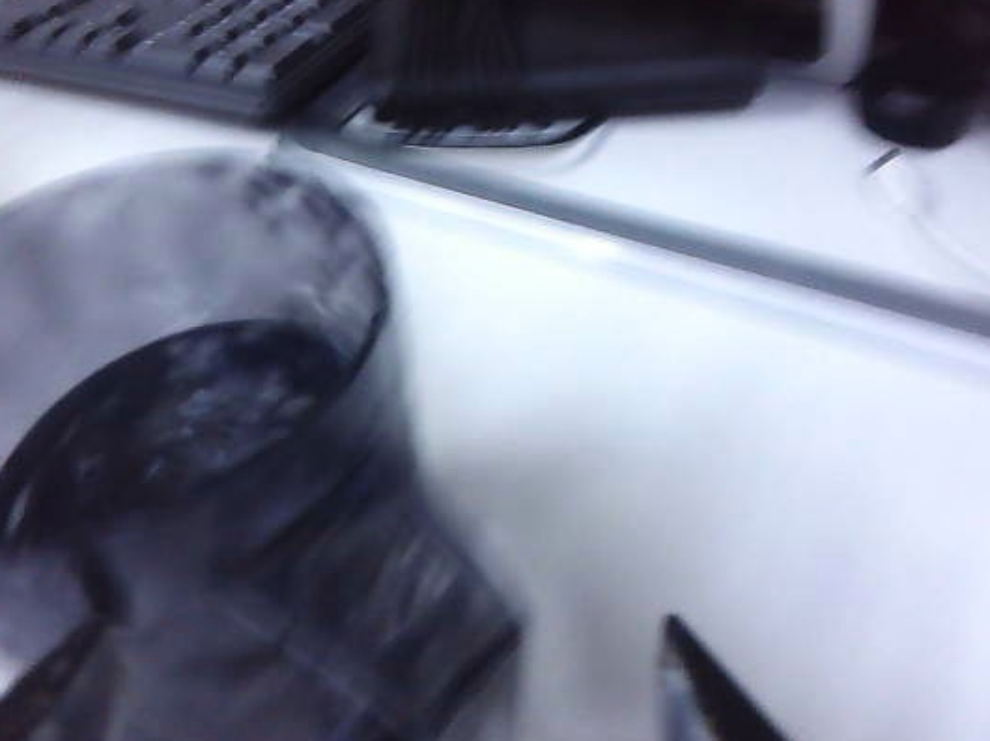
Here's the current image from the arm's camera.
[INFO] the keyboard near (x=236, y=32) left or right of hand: left
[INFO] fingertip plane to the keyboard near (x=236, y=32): 29.4 centimeters
